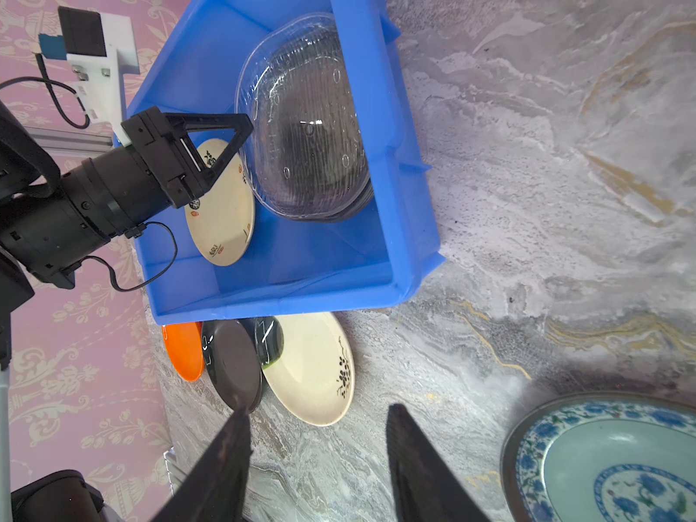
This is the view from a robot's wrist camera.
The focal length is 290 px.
- If the bright blue plastic bin at pixel <217, 31> were picked up and set down at the blue-patterned plate at pixel <615, 457>, which way would it have moved across the image: left or right?
[A] left [B] right
- B
- Which way must the blue-patterned plate at pixel <615, 457> move to reach the cream plate at pixel <310, 377>, left or right?
[A] left [B] right
- A
- Versus the cream plate at pixel <310, 377>, is the blue-patterned plate at pixel <615, 457> closer or farther in camera depth?
[A] closer [B] farther
- A
- Would the fingertips end up short of the bright blue plastic bin at pixel <217, 31> if the gripper moved forward exactly 50 cm?
[A] No [B] Yes
- A
- To widen the gap from the blue-patterned plate at pixel <615, 457>, which vertical direction should the gripper move in the picture?
[A] up [B] down
- A
- To put the bright blue plastic bin at pixel <217, 31> at the cream plate at pixel <310, 377>, which way in the frame must it move? Pick up or down.
[A] down [B] up
- A
